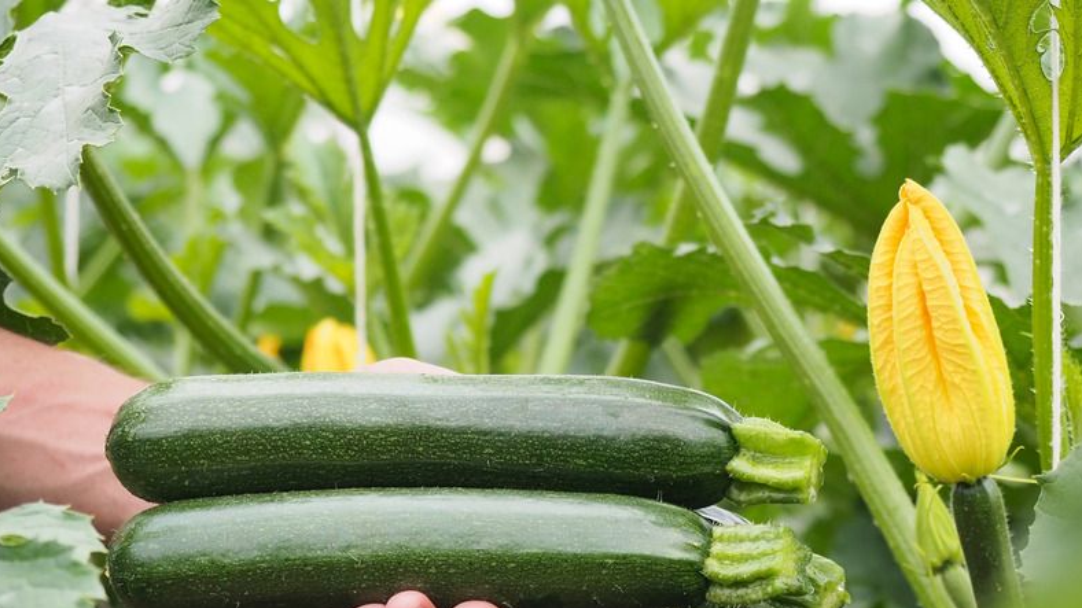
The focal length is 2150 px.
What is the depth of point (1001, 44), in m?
0.602
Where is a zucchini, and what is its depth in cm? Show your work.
Location: (464, 559)
Opposite edges: (109, 549), (841, 574)
Size in pixels = √((841 - 109)² + (574 - 549)²) = 732 px
Real size ≈ 20.5 cm
Distance from the camera = focal length × real size / size in pixels = 2150 × 20.5 / 732 = 60.2 cm
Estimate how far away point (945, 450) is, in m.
0.575
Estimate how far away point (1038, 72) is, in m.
0.606
